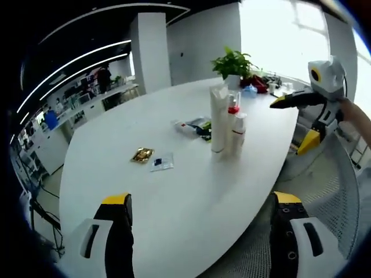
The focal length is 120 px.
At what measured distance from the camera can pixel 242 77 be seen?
959 millimetres

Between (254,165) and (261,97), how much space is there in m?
0.692

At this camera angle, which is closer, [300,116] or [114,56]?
[300,116]

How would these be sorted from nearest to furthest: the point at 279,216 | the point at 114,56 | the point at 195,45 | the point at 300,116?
1. the point at 279,216
2. the point at 300,116
3. the point at 195,45
4. the point at 114,56

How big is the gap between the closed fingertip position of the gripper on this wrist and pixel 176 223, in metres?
0.129

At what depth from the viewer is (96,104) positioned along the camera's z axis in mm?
1529

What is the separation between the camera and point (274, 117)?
1.670ft

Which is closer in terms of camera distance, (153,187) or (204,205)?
(204,205)

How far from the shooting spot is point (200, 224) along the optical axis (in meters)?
0.190

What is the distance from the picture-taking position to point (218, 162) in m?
0.314

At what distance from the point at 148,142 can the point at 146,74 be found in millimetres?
2564

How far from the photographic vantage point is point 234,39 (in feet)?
5.643

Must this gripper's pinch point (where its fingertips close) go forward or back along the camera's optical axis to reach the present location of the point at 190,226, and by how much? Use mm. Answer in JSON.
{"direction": "forward", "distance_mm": 64}

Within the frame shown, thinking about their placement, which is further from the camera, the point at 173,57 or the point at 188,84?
the point at 173,57

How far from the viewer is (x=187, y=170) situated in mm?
301

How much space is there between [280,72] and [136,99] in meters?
2.268

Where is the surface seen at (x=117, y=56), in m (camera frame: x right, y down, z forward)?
(-3.172, -3.407, 3.185)

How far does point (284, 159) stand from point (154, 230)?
1.249ft

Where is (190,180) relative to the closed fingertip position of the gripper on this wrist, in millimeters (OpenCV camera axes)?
(-13, 36, 151)

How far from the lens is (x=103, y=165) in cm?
32.2

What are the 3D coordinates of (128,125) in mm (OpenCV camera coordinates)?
(-340, -86, 529)

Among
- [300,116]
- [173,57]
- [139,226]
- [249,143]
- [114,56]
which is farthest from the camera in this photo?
[114,56]

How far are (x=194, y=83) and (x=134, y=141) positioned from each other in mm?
1043

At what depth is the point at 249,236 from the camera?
0.529ft

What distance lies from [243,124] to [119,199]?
0.265m

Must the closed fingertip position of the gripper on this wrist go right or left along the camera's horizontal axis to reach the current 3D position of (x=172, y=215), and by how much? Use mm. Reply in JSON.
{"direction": "left", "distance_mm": 47}

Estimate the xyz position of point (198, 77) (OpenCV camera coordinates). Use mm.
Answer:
(17, -1648, 2782)
